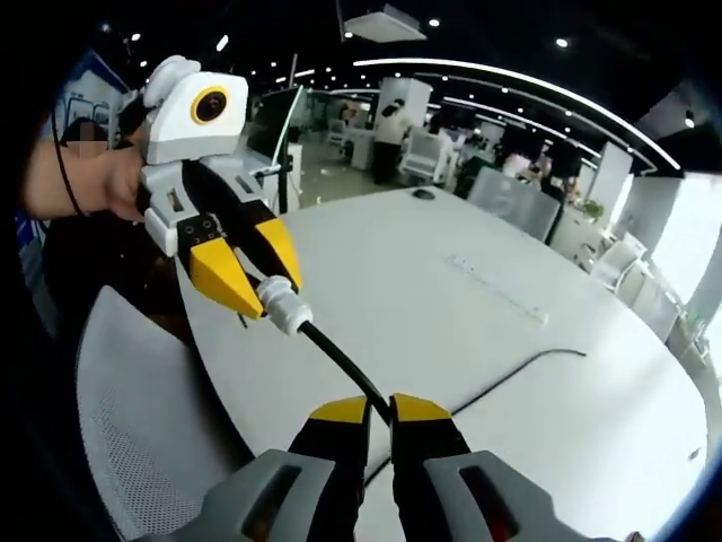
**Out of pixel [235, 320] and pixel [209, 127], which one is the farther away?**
Pixel [235, 320]

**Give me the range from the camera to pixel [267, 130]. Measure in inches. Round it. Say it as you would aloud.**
Twenty-three inches

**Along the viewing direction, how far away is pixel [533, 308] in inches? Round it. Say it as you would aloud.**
Nineteen inches

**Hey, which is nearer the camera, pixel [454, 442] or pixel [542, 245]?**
Pixel [454, 442]

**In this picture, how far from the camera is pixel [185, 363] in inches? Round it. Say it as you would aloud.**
Eleven inches

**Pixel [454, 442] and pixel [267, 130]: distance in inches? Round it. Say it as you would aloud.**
Thirty-two inches

